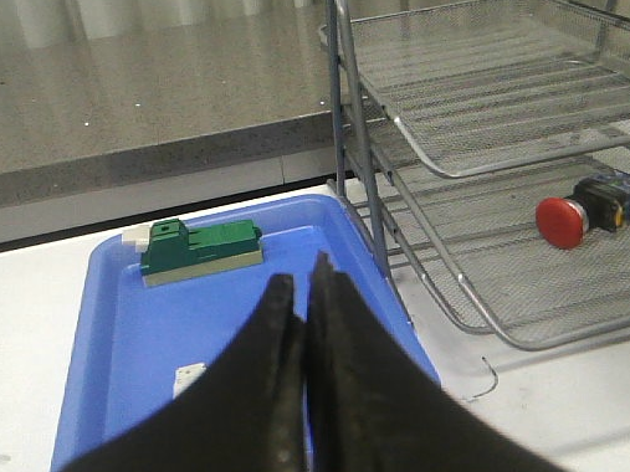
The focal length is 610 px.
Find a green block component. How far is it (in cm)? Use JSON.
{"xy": [177, 247], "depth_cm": 59.0}
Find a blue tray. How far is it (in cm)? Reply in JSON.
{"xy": [138, 332], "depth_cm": 54.0}
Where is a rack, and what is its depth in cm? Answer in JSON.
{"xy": [497, 99], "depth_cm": 52.1}
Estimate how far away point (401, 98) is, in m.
0.55
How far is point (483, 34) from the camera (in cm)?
69.0
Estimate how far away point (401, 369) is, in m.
0.08
